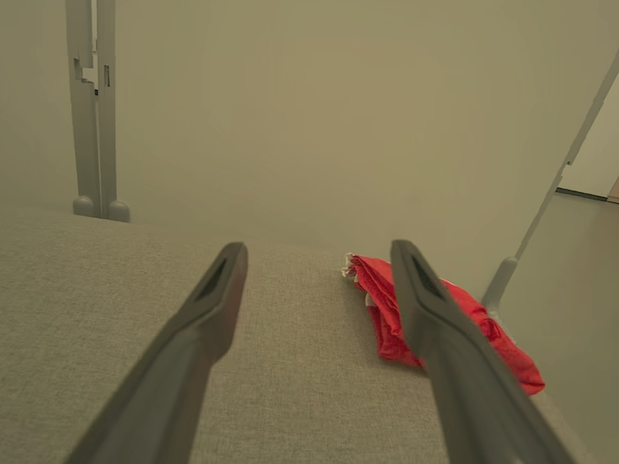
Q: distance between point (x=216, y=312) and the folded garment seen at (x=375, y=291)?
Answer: About 263 millimetres.
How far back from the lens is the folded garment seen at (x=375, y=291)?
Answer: About 330 millimetres.
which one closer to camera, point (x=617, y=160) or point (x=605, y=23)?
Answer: Point (x=605, y=23).
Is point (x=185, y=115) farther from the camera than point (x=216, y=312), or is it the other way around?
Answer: Point (x=185, y=115).
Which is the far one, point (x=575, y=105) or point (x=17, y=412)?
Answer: Point (x=575, y=105).
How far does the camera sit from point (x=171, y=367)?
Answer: About 68 millimetres.
